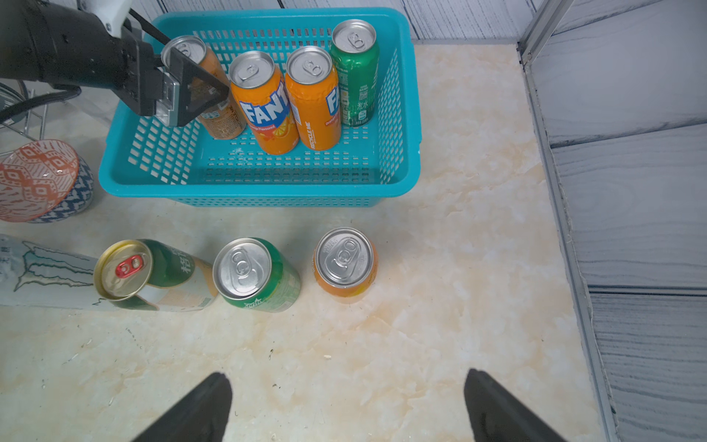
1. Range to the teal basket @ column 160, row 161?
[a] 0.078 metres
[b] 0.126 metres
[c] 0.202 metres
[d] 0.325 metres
[d]
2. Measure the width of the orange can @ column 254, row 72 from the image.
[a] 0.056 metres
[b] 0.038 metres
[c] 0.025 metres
[a]
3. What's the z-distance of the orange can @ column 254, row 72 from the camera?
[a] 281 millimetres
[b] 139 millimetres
[a]
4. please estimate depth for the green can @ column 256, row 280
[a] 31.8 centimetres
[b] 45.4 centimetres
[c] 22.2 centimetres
[c]
